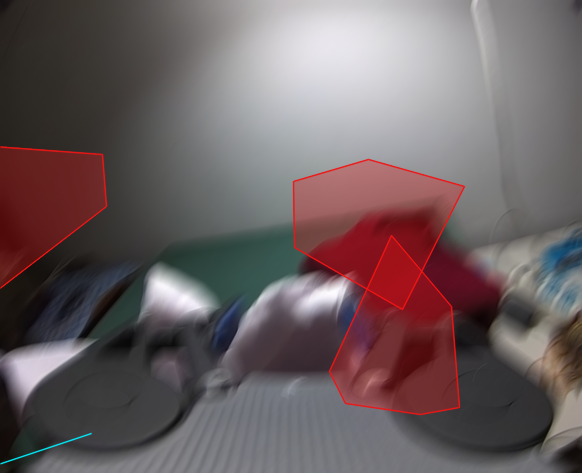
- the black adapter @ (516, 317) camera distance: 0.314 metres
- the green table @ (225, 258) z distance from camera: 0.588 metres
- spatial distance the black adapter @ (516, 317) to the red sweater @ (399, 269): 0.255 metres
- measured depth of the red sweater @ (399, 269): 0.288 metres
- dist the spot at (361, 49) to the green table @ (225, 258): 0.514 metres
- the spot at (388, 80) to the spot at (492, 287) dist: 0.403 metres
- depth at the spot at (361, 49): 0.402 metres
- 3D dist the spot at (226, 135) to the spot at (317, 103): 0.215 metres
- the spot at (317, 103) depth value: 0.483 metres
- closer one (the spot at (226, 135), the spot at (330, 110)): the spot at (330, 110)
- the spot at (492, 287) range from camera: 0.213 metres
